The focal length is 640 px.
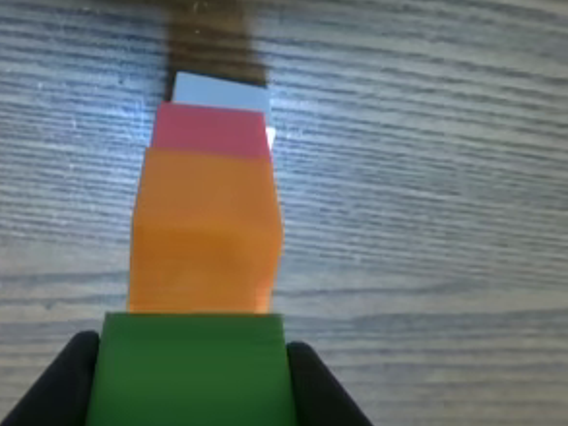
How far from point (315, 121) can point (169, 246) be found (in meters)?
0.09

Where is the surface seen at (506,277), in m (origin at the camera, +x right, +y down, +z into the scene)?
(0.072, 0.021, 0.222)

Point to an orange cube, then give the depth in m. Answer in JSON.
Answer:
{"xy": [202, 241], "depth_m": 0.108}

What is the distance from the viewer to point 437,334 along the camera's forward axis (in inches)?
9.17

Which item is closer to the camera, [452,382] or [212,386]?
[212,386]

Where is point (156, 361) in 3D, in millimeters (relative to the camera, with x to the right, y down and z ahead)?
(-17, 20, 84)

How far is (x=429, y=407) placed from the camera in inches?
9.97

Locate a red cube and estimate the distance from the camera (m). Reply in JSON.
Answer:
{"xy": [216, 130], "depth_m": 0.137}

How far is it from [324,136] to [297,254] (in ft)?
0.14

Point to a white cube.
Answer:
[221,93]

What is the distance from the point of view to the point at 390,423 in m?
0.26

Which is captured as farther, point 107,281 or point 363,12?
point 107,281

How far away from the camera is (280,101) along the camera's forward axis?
7.02 inches

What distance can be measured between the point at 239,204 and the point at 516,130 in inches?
4.31

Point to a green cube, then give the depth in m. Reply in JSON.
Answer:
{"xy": [192, 401], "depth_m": 0.080}

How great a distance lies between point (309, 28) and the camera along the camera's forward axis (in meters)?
0.17

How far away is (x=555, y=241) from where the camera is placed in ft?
0.71

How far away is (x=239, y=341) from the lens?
3.51 inches

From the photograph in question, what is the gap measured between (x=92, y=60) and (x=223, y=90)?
0.04 metres

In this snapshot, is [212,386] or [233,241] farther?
[233,241]

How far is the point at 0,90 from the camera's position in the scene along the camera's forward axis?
6.54 inches
